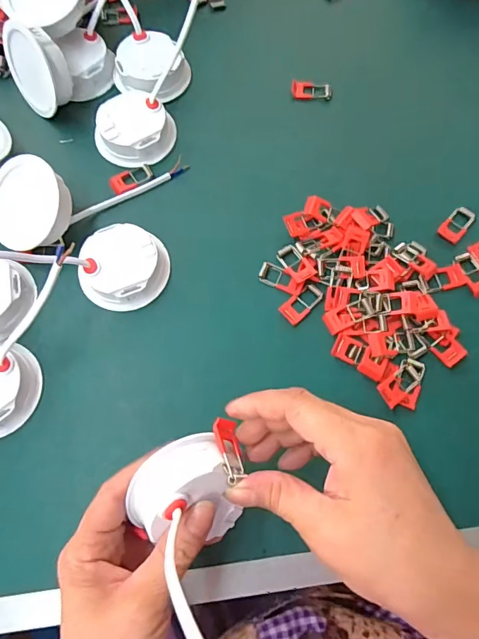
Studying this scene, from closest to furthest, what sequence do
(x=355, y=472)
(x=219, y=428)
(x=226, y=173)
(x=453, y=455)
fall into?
(x=355, y=472)
(x=219, y=428)
(x=453, y=455)
(x=226, y=173)

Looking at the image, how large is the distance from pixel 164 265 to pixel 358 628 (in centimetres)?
31.9

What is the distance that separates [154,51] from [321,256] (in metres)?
0.254

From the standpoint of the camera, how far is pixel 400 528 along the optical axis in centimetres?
18.1

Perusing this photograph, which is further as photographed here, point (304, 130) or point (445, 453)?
point (304, 130)

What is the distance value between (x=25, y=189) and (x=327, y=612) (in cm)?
41.0

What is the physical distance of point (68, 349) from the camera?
1.081 ft

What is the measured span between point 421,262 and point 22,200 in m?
0.324

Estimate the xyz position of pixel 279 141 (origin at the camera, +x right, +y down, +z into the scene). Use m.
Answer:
(0.037, -0.165, 0.393)

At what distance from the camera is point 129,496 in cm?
23.2

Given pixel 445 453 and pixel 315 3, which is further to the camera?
pixel 315 3

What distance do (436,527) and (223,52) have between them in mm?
448

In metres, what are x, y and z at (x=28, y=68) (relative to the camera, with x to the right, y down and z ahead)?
(-0.184, -0.220, 0.372)

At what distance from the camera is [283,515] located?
214mm

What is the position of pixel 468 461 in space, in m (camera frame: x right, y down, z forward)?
(0.163, 0.101, 0.303)

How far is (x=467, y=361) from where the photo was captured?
328 mm

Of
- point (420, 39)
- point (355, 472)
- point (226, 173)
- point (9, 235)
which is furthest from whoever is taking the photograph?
point (420, 39)

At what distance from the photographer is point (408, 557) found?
0.586 feet

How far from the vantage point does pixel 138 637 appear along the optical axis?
19.9cm

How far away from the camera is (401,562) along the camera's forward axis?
0.178 m

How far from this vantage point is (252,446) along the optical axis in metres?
0.255

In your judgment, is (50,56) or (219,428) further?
(50,56)

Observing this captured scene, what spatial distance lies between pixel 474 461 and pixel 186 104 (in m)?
0.391
